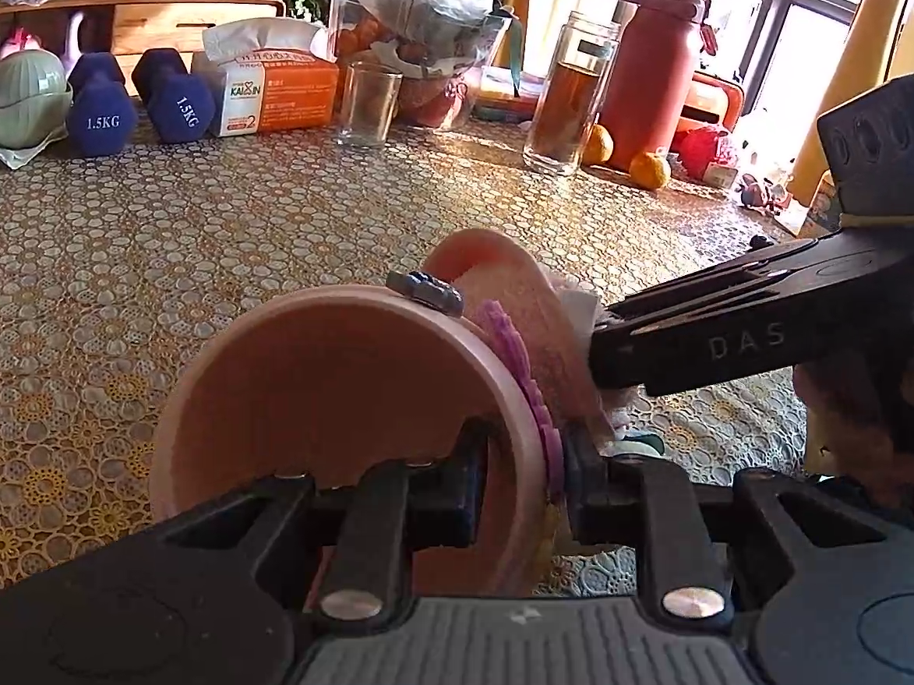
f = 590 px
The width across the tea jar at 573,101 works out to 0.059m.
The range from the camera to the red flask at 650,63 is 0.654m.
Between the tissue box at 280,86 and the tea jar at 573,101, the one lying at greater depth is the tea jar.
